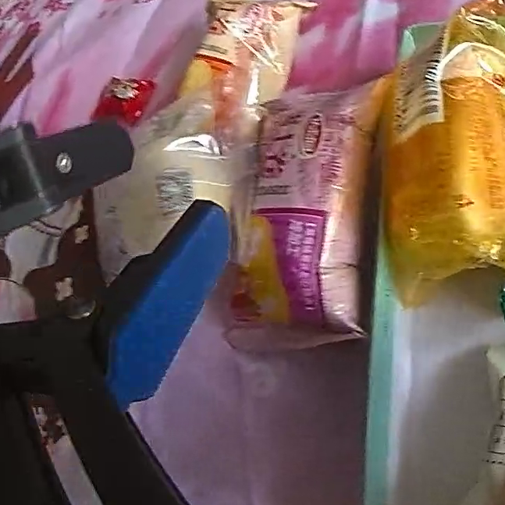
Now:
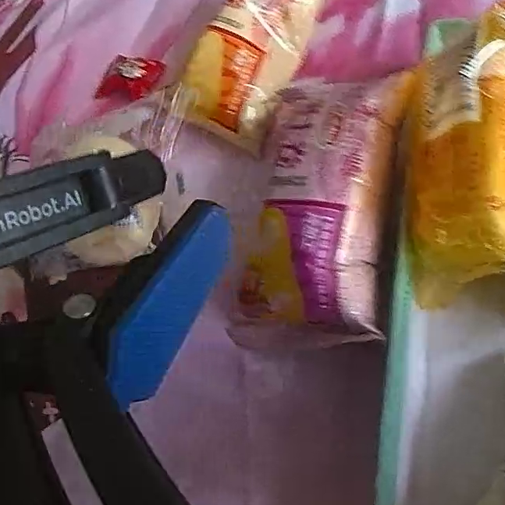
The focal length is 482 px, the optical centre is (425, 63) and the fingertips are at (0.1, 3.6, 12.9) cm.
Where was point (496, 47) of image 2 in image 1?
[460, 49]
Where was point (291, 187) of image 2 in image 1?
[275, 196]
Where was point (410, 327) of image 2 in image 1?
[393, 324]
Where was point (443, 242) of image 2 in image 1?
[416, 241]
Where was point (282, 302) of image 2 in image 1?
[270, 305]
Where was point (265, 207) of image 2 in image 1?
[252, 216]
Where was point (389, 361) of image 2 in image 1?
[372, 358]
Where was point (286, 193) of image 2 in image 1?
[271, 202]
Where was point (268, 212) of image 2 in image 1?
[255, 221]
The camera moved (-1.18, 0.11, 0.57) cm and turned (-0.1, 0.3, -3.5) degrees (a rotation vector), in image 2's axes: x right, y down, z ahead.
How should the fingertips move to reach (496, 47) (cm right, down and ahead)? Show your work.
In image 1: (460, 49)
Lens distortion: small
Corrected for the turn = (460, 49) rotated by (0.1, -0.3, 3.5) degrees = (458, 50)
Shift in x = 458 - 496 = -38 px
Pixels from centre = 458 - 425 = 33 px
Depth = (focal length × move right - pixels from centre × move ahead) / shift = (482 × (-1.18) - 33 × 0.57) / (-38) = (-568.76 - 18.81) / (-38) = -587.57 / (-38) = 15.5 cm
Right of the camera = (x - centre x) × depth / focal length = (496 - 425) × 15.5 / 482 = 2.3 cm
Down from the camera = (y - centre y) × depth / focal length = (47 - 63) × 15.5 / 482 = -0.5 cm
Offset = (right, down, depth) - fingertips = (2.3, -0.5, 15.5) - (0.1, 3.6, 12.9) = (2.2, -4.1, 2.6) cm
Between the fingers? no
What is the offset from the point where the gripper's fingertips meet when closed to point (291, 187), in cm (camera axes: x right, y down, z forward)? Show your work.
In image 1: (275, 196)
Lens distortion: too large to triangulate
Estimated depth ≈ 14.8 cm
Right of the camera ≈ -4.4 cm
Down from the camera ≈ 4.0 cm
Offset = (right, down, depth) - fingertips = (-4.4, 4.0, 14.8) - (0.1, 3.6, 12.9) = (-4.5, 0.4, 1.9) cm
Between the fingers? no
